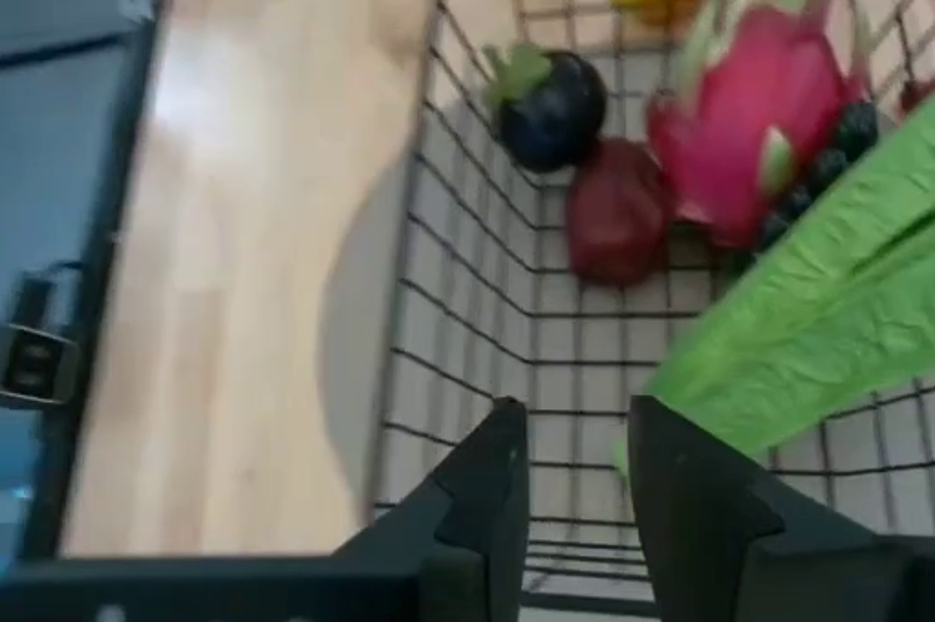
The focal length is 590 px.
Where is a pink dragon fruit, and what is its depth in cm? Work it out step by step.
Location: (743, 119)
Edges: (680, 51), (818, 151)
Span in pixels = sqrt((818 - 680)^2 + (151 - 51)^2) = 170 px
Real span ≈ 7.5 cm
Distance = focal length * real span / span in pixels = 590 * 7.5 / 170 = 26.0 cm
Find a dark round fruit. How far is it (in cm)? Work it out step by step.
Location: (548, 121)
Edges: (518, 161), (595, 70)
Span in pixels = sqrt((595 - 518)^2 + (161 - 70)^2) = 119 px
Real span ≈ 6.0 cm
Distance = focal length * real span / span in pixels = 590 * 6.0 / 119 = 29.7 cm
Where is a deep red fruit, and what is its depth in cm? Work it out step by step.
Location: (621, 202)
Edges: (602, 282), (633, 143)
Span in pixels = sqrt((633 - 602)^2 + (282 - 143)^2) = 142 px
Real span ≈ 7.5 cm
Distance = focal length * real span / span in pixels = 590 * 7.5 / 142 = 31.2 cm
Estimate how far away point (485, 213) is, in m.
0.38
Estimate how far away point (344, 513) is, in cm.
33.1
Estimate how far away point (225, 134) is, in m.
0.45
